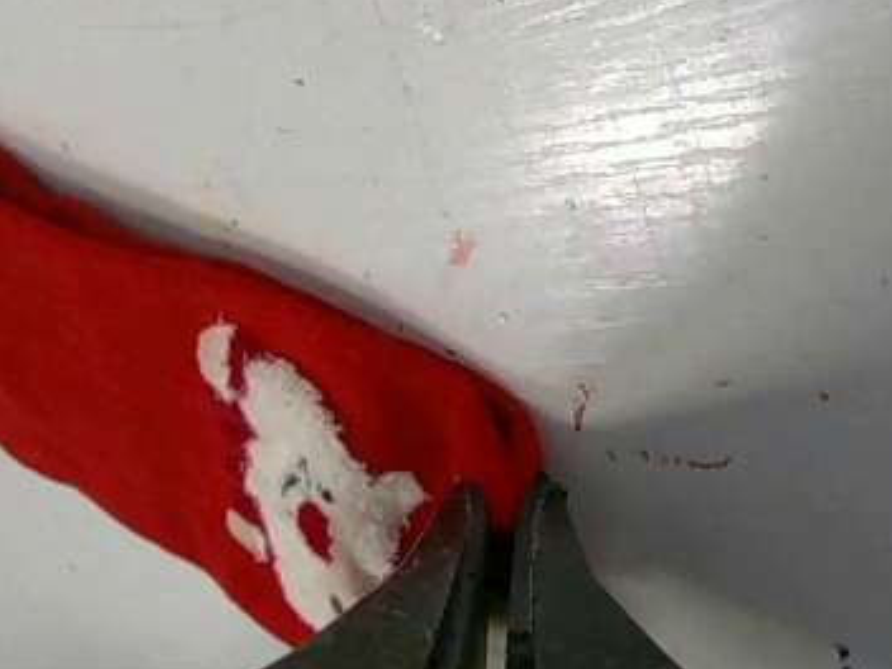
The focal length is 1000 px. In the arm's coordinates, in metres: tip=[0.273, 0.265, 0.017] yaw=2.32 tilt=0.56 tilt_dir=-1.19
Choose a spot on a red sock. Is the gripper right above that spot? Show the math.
Red sock: pixel (274, 439)
Going straight down, the gripper lands at: (531, 483)
Gap right in the image ~ -0.044 m
Gap up in the image ~ -0.004 m
Image right, in the arm's axes = (cos(yaw), sin(yaw)) = (cos(2.32), sin(2.32)) = (-0.681, 0.732)
Image up, in the arm's axes = (-sin(yaw), cos(yaw)) = (-0.732, -0.681)
Move = gap right * image right + gap up * image up = -0.044 * (-0.681, 0.732) + (-0.004) * (-0.732, -0.681) = (0.033, -0.029) m
Goal = tip + move = (0.273, 0.265) + (0.033, -0.029) = (0.306, 0.236) m
Length of the move = sqrt(0.033**2 + (-0.029)**2) = 0.044 m
Lined up (within 0.02 m)? 0.044 >= 0.02, so no
